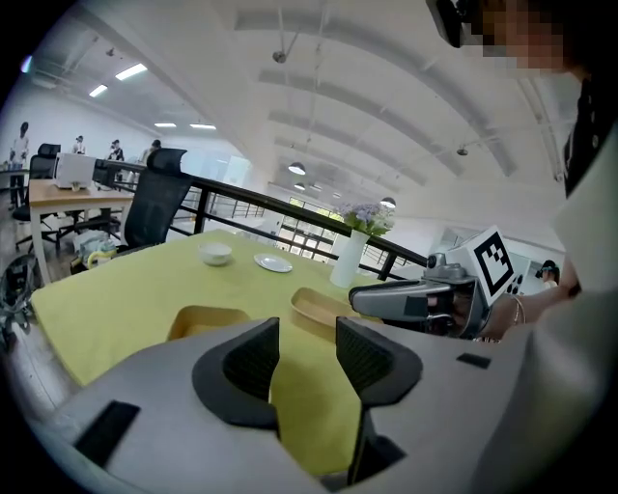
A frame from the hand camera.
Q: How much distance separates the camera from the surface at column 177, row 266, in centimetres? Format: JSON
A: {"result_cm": 29.8}
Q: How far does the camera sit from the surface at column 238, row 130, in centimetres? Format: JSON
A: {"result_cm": 266.0}
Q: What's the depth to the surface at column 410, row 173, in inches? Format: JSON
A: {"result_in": 142.3}
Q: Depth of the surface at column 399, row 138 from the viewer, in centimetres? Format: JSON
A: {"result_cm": 269.5}
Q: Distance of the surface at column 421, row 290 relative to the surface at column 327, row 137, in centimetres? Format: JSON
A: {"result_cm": 475.5}
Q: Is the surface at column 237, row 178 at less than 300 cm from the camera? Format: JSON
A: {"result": false}
